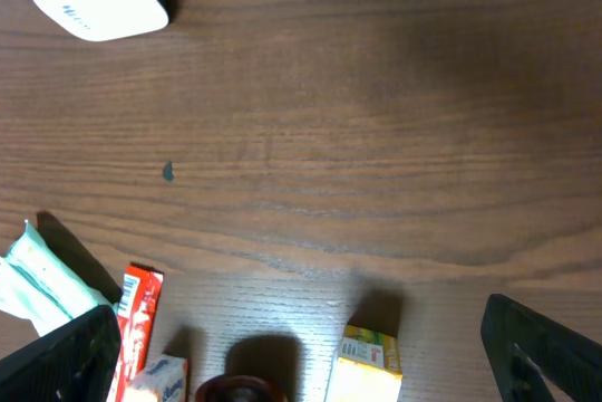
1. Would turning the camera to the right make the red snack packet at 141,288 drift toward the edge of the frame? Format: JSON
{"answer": "yes"}
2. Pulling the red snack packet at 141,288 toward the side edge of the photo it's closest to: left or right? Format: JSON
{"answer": "left"}
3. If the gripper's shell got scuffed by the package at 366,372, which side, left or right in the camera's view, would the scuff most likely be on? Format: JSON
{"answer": "right"}
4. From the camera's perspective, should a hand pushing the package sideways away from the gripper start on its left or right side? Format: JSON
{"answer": "left"}
